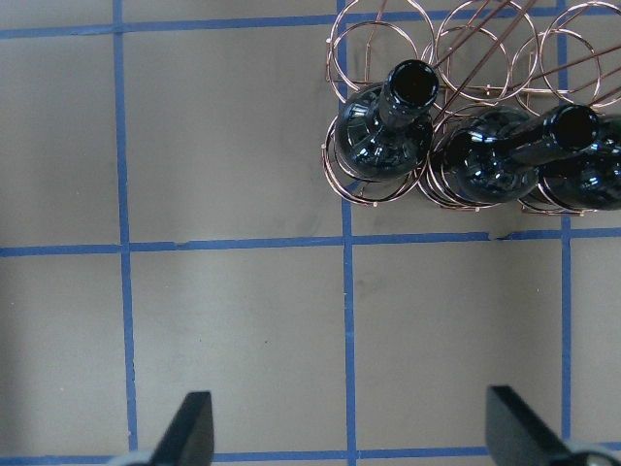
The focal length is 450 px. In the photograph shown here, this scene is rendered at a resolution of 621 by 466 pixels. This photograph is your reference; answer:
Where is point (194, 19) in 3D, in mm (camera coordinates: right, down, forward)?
(-132, -227, 484)

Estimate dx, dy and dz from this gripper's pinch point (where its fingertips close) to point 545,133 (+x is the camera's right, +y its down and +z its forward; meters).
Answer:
(0.112, -0.112, 0.080)

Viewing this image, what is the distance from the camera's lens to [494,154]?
308 mm

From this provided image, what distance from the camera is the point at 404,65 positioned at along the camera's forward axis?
9.18 inches

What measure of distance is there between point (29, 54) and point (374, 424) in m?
0.56

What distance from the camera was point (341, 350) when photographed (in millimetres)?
495

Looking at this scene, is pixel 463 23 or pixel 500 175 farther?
pixel 463 23

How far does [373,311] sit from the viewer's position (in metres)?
0.49

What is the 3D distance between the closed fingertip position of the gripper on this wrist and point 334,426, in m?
0.37

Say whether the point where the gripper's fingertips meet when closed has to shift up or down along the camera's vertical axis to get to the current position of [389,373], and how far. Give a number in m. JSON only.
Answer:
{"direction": "down", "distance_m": 0.098}

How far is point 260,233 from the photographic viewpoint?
49.2 cm

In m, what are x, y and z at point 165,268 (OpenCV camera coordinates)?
(-0.166, 0.042, 0.494)

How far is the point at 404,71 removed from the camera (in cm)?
23.3

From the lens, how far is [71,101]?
0.49 meters

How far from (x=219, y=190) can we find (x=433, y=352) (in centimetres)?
29.4

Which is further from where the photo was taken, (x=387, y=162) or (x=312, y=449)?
(x=312, y=449)

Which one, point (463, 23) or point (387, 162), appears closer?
point (387, 162)

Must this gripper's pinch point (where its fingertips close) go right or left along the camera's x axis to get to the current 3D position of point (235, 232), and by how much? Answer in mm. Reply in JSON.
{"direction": "left", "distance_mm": 100}

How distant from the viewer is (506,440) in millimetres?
131

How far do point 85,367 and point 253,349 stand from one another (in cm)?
19.0

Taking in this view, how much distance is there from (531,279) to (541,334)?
0.06 meters

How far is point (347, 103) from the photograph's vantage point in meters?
0.33

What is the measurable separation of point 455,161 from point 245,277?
0.26 metres

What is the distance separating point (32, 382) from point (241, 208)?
308 mm

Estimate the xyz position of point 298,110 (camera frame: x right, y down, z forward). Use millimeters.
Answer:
(-20, -130, 486)
